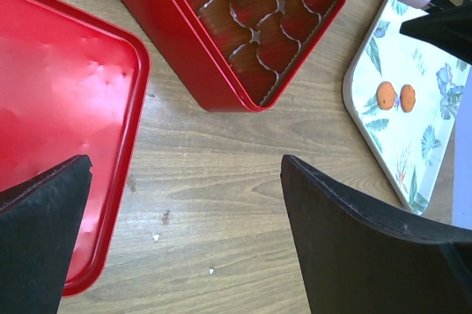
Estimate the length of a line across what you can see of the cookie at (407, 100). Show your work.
Physical size ≈ 4.2 cm
Edge pixels: (407, 84), (407, 112)
Apparent size = 112 - 84 = 28 px
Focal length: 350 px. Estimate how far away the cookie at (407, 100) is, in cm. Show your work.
Depth = focal length · physical size / apparent size = 350 · 4.2 / 28 = 52.5 cm
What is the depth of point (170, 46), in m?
0.260
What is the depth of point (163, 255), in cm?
27.9
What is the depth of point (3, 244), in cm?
8.6
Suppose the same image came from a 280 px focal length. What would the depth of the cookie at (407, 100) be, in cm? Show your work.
Depth = focal length · physical size / apparent size = 280 · 4.2 / 28 = 42.0 cm
